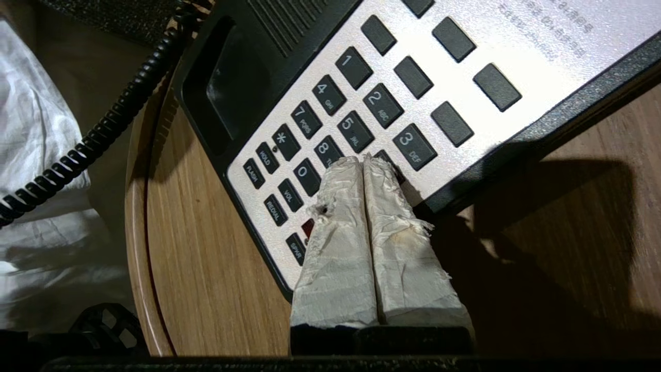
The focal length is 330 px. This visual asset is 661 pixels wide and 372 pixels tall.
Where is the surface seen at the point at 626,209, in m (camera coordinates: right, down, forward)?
(0.115, 0.008, 0.126)

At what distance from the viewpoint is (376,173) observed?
108 mm

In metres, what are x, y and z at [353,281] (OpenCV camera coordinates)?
(0.006, 0.021, 0.076)

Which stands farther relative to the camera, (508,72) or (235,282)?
(235,282)

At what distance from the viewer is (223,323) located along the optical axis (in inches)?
9.11

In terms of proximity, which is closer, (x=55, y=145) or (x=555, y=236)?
(x=555, y=236)

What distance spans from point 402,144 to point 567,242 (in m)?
0.082

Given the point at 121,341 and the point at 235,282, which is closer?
the point at 235,282

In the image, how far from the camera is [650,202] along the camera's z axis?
0.123 meters

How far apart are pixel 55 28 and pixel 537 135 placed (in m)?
0.451

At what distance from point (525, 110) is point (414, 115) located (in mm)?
35

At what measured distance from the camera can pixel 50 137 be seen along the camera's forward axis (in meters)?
0.357

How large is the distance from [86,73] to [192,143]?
240 mm

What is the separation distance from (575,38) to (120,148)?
19.48 inches

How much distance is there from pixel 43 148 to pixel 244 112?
0.319m

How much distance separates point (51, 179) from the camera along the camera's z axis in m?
0.224

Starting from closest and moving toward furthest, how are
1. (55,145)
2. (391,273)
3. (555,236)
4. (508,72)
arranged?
(391,273)
(508,72)
(555,236)
(55,145)

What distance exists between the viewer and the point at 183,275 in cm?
25.3

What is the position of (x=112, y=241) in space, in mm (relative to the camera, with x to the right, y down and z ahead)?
(-299, 72, 462)

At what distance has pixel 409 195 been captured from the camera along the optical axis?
0.405 ft

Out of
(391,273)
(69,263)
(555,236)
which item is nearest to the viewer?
(391,273)

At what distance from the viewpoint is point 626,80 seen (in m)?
0.090

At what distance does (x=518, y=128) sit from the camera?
103 mm
